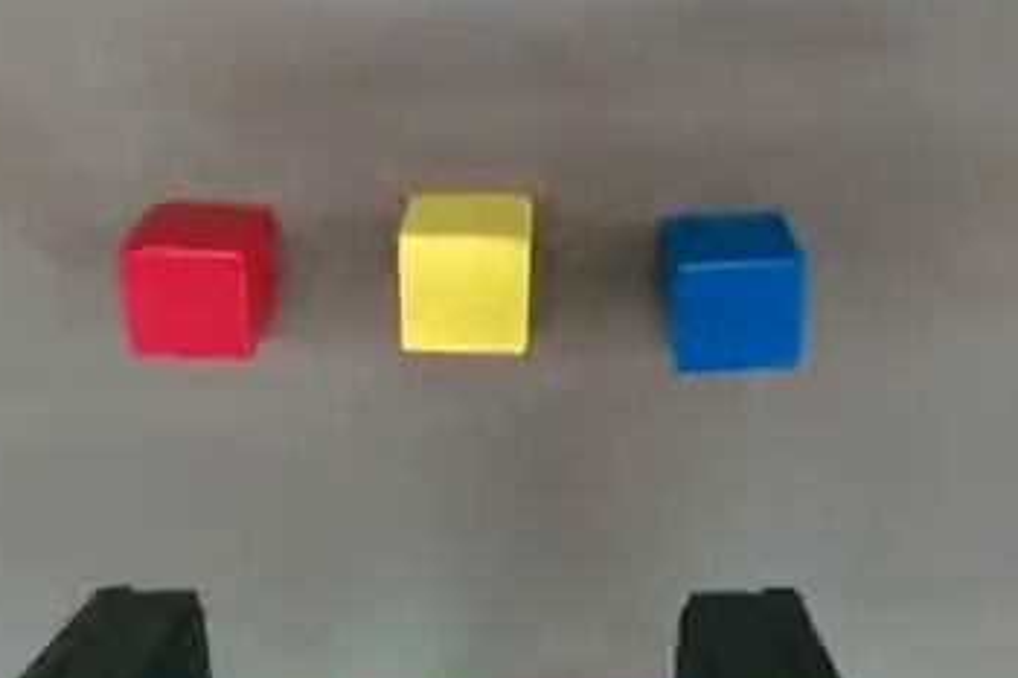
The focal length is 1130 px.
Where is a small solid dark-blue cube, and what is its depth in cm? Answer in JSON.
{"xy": [731, 266], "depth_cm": 42.7}
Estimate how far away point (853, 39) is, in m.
0.439
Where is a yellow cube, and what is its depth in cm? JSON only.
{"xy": [466, 242], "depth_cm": 42.6}
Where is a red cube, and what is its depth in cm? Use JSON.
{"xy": [196, 257], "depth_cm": 42.3}
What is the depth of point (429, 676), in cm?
57.9
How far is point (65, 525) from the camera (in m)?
0.544
